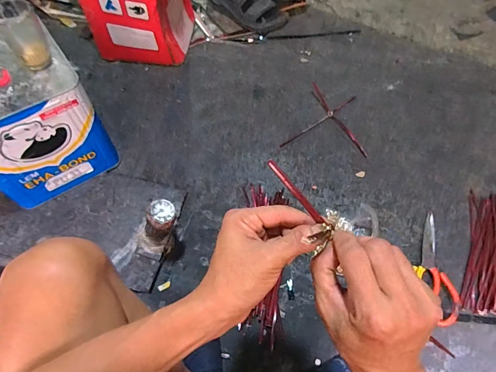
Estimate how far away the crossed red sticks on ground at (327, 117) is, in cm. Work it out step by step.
Opposite edges: (279, 146), (362, 146)
Physical size ≈ 21.6 cm
Apparent size = 362 - 279 = 83 px
Focal length ≈ 340 px
Depth = focal length * physical size / apparent size = 340 * 21.6 / 83 = 88.5 cm
